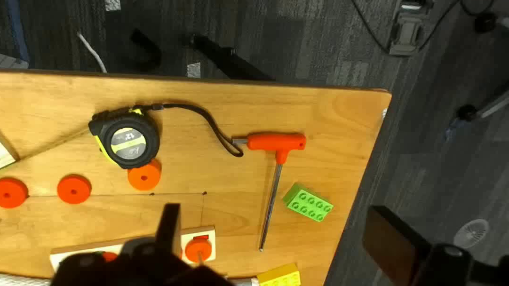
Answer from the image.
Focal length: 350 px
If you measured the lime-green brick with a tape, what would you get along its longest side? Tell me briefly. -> Best guess, 0.068 m.
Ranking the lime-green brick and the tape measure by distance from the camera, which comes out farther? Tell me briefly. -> Looks like the lime-green brick.
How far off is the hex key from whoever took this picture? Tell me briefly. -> The hex key sits about 0.423 m away.
